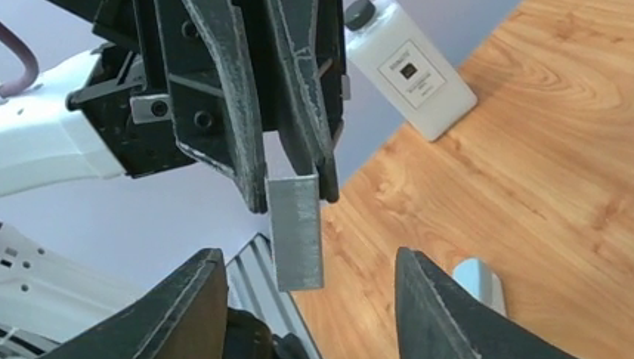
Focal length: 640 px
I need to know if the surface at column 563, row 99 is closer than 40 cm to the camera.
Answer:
No
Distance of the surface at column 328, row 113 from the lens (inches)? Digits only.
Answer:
8.5
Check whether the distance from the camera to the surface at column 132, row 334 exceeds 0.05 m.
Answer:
Yes
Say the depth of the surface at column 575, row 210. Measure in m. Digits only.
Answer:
0.551
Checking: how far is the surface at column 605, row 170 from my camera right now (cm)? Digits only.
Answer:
55.4
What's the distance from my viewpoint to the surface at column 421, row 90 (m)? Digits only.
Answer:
0.699
